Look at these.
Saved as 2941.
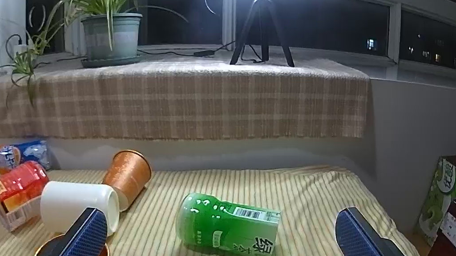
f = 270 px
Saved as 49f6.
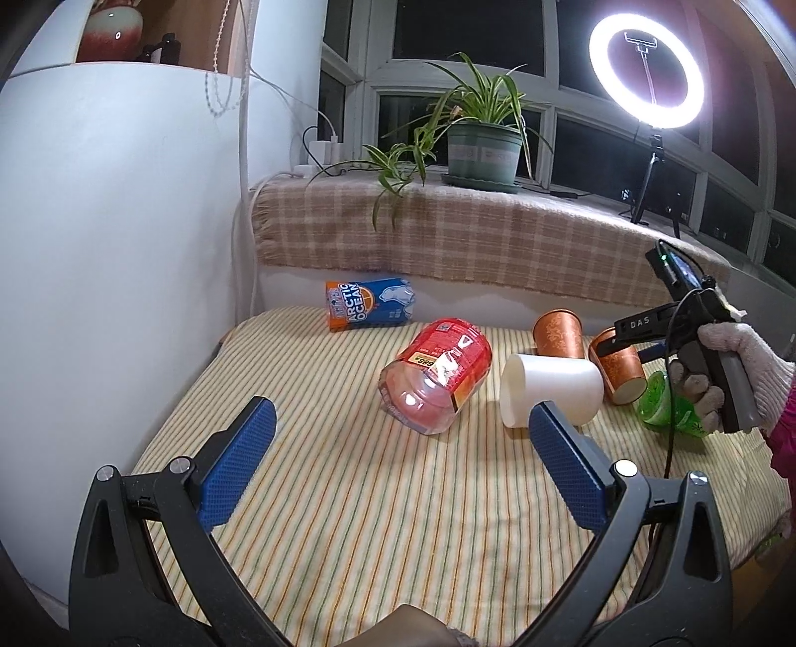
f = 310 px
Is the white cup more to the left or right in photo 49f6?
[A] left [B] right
B
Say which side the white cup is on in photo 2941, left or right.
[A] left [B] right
A
